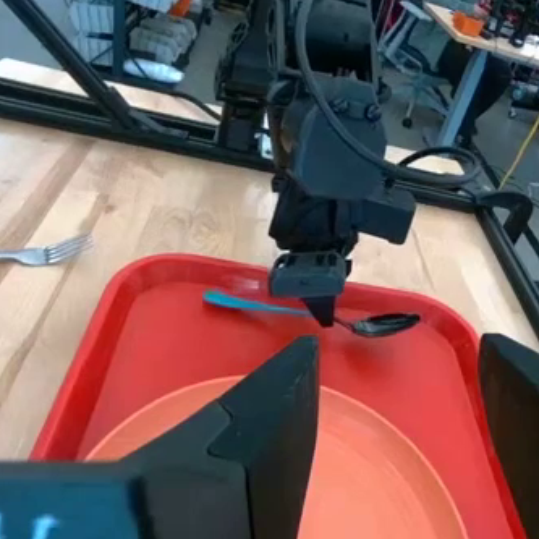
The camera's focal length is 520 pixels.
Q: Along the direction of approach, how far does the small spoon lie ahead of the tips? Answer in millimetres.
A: about 350 mm
